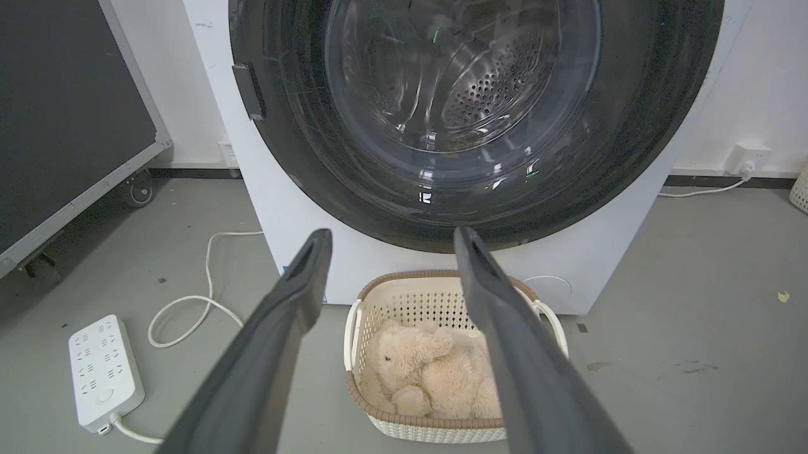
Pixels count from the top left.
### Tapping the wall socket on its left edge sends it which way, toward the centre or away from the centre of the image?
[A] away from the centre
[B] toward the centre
[A]

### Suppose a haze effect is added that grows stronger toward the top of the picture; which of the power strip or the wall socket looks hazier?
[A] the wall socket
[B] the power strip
[A]

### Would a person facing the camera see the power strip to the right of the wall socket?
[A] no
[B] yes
[B]

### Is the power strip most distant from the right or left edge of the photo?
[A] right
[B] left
[A]

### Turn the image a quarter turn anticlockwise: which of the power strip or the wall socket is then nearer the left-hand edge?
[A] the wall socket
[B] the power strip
[A]

